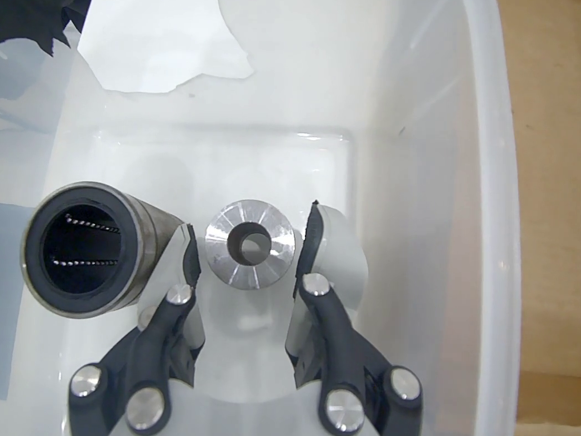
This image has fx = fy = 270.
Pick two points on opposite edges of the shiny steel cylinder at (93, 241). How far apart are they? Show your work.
Real size ≈ 5.0 cm
Opposite edges: (53, 311), (122, 193)
Size in the image = √((122 − 53)² + (311 − 193)²) = 137 px
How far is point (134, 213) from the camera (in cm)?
10.0
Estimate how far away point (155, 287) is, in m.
0.095
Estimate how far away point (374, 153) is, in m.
0.146
